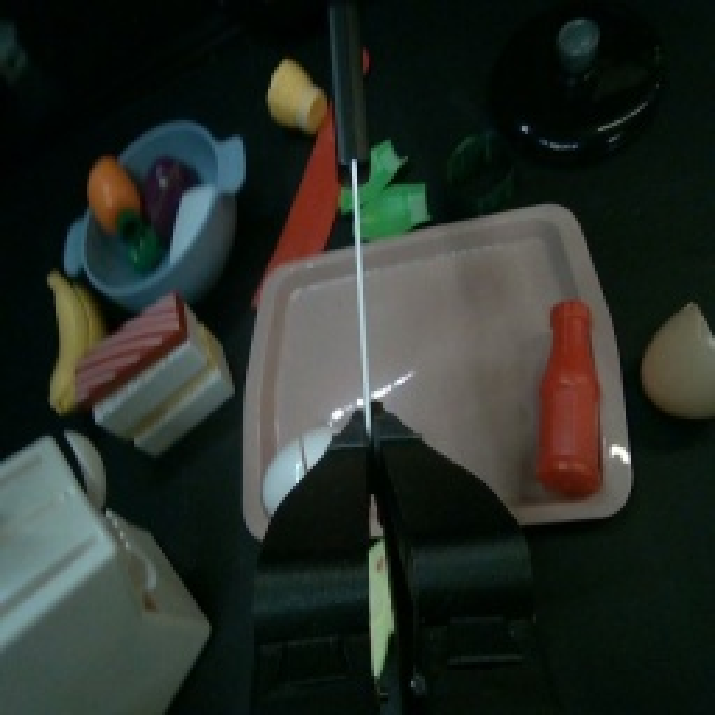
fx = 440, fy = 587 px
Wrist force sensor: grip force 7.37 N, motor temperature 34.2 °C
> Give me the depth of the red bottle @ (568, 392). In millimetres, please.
About 234 millimeters.
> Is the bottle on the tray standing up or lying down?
It is lying down on the tray.
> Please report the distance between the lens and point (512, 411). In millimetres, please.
It's 270 millimeters away.
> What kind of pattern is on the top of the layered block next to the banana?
It has diagonal stripes in red and pale pink.
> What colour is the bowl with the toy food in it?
The bowl is a greyish blue.
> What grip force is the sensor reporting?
The reported grip force is 7.37 N.
